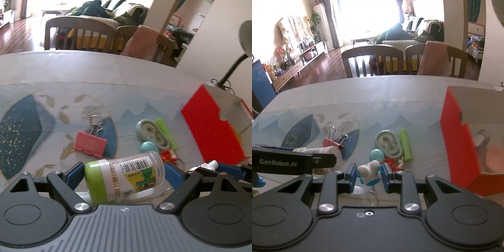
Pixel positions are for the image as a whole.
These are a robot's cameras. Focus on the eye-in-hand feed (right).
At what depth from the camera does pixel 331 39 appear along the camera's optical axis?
3.911 meters

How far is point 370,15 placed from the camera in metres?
3.457

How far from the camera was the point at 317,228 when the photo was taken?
0.133 ft

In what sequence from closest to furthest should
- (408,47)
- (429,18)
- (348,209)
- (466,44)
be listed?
(348,209)
(408,47)
(466,44)
(429,18)

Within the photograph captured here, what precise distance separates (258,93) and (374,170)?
244.4 centimetres

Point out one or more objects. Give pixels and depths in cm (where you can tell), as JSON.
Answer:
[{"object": "key ring", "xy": [373, 196]}, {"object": "teal ball", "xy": [376, 155], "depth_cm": 28.1}, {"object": "green tube", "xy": [406, 145], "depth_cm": 29.6}, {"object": "grey-green oval case", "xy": [388, 144], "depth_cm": 30.6}, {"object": "red box", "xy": [460, 139], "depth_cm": 21.5}]

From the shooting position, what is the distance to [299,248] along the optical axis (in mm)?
29

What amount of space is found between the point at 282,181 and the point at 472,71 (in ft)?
9.898

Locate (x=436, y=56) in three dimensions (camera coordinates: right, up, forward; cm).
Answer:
(39.8, 46.5, 83.3)

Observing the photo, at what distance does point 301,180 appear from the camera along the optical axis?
0.076 meters

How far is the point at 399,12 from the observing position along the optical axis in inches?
131.12

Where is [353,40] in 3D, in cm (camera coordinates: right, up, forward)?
(-53.8, 199.5, 288.9)

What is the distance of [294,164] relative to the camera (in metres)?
0.119

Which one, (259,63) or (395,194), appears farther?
(259,63)

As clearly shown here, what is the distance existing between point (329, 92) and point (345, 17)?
4.507m

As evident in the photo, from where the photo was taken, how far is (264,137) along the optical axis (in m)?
0.395

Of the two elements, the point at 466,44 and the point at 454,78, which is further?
the point at 466,44

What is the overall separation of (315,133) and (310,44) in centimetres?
405.2
